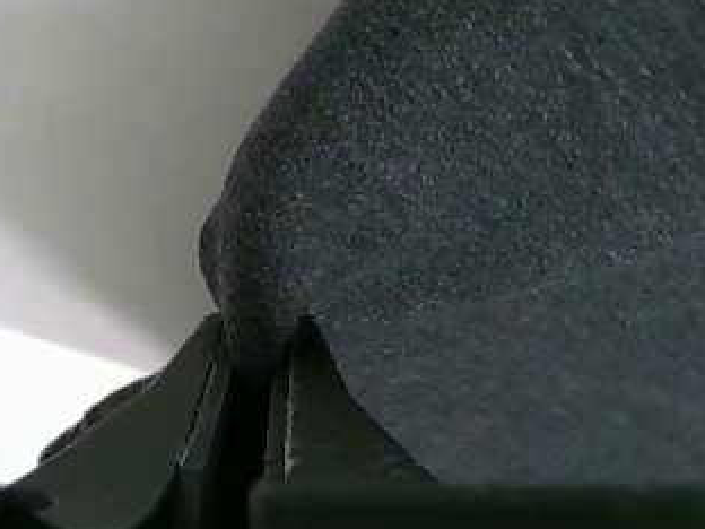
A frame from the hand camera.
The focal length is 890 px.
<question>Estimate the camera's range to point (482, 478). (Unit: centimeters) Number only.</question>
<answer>22.6</answer>
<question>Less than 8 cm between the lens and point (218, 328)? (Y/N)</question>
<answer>N</answer>
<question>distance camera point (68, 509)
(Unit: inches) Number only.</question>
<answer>2.8</answer>
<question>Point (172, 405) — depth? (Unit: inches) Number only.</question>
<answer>4.0</answer>
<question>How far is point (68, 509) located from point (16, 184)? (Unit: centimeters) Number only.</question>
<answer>13.7</answer>
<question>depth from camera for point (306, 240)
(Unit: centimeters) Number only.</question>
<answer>14.3</answer>
